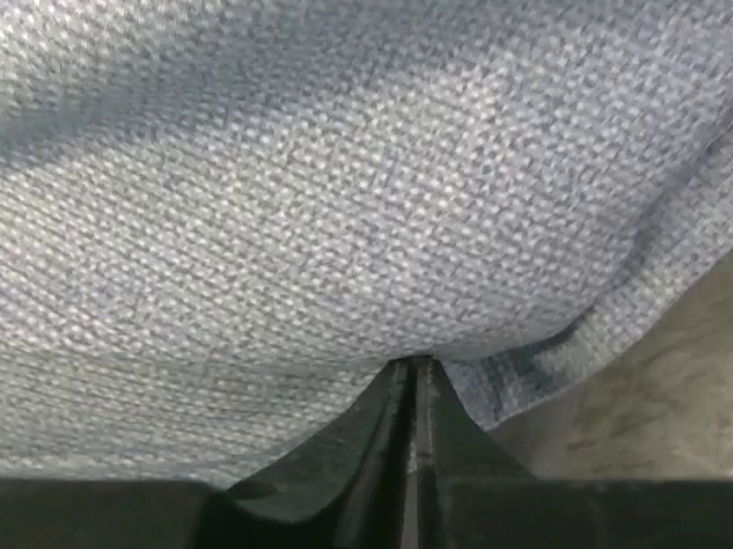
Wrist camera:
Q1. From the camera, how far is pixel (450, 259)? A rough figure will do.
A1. 12cm.

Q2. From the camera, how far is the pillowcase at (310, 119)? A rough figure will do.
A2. 12cm.

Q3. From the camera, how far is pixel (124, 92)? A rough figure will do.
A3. 12cm.

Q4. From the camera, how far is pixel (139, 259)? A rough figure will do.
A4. 13cm.

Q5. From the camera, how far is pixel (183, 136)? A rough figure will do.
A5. 12cm.

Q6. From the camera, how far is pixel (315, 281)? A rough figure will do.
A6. 12cm.

